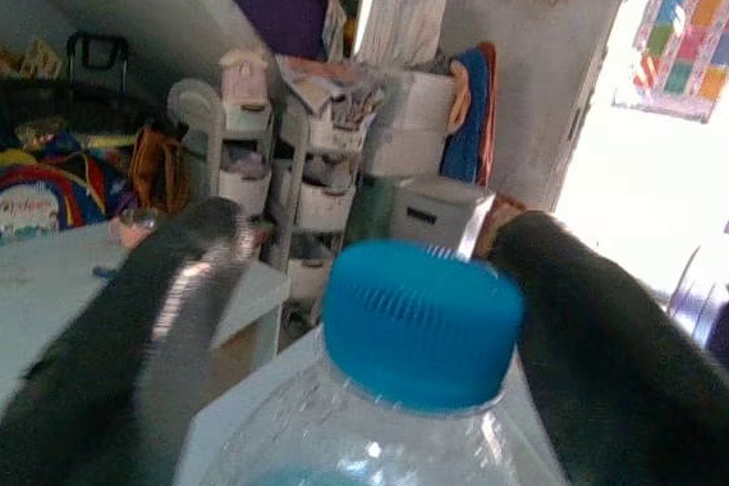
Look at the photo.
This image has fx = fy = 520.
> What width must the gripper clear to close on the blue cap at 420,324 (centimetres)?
Roughly 2.8 centimetres.
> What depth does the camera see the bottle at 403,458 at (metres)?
Roughly 0.080 metres.
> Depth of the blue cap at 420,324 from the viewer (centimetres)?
Roughly 7.2 centimetres.
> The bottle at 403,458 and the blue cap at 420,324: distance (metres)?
Roughly 0.024 metres.
